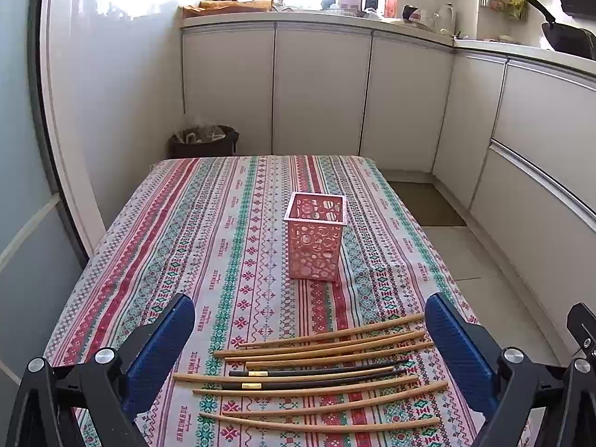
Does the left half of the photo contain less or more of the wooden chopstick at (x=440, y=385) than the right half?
Less
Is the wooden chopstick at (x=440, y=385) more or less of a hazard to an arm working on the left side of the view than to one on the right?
Less
